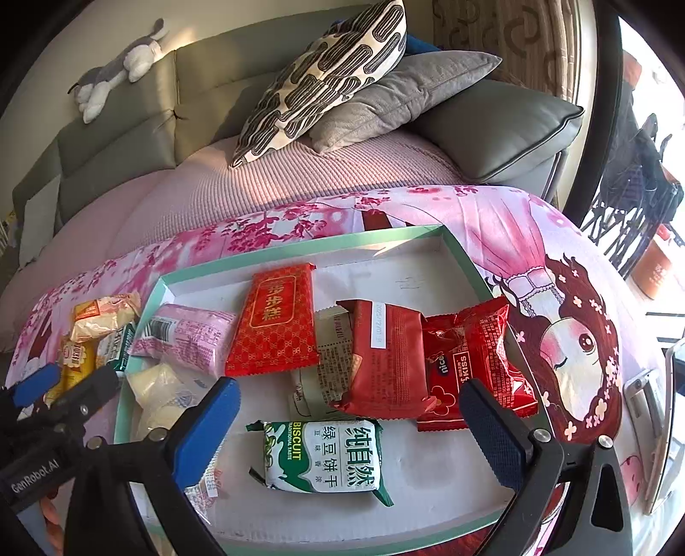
Is the point at (473, 496) nearer to the point the photo was taken from than the point at (149, 340)? Yes or no?
=> yes
Is the point at (320, 181) nearer to the point the photo was taken from than the point at (431, 270)? Yes or no?
=> no
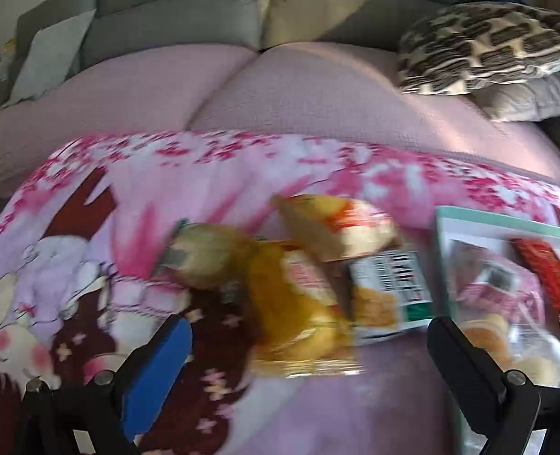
Is the point at (164, 454) nearer to the point the photo was taken from than the point at (204, 214)? Yes or no?
=> yes
Is the point at (523, 338) nearer to the point the photo was taken from than the point at (377, 75)? Yes or no?
=> yes
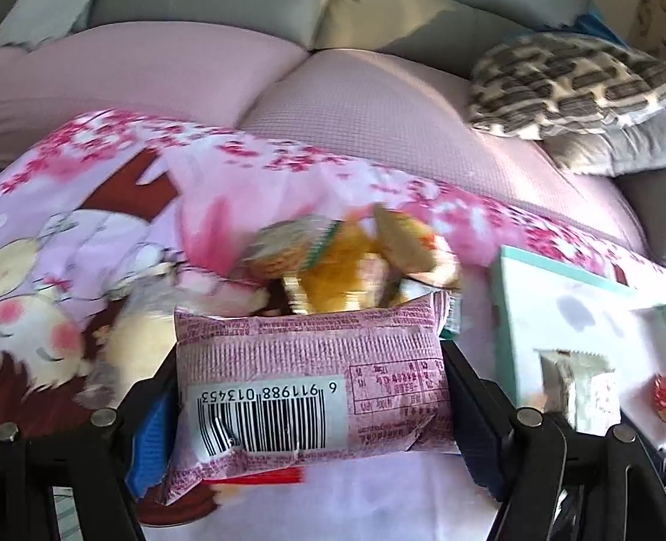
Is the point at (53, 193) nearer to the point the photo was taken from than the point at (24, 121)? Yes or no?
=> yes
Is the point at (481, 19) nearer to the point the photo was taken from than the point at (137, 58)? Yes or no?
=> no
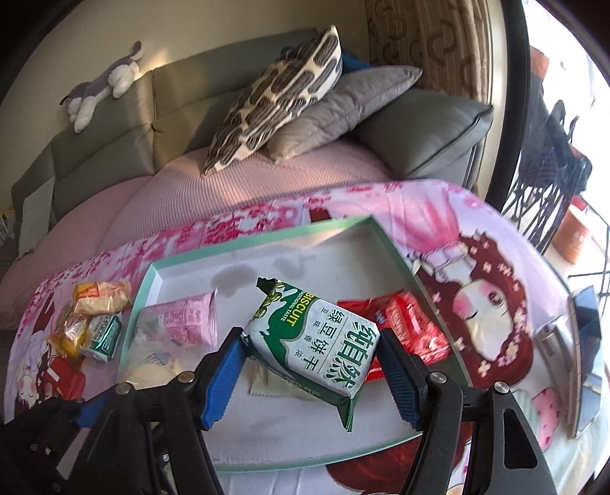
Is the point at (261, 203) nearer to the point the photo was taken from than the point at (225, 179)? Yes or no?
=> yes
Is the point at (340, 298) nearer to the point the photo was taken from than the point at (173, 141)? Yes or no?
=> yes
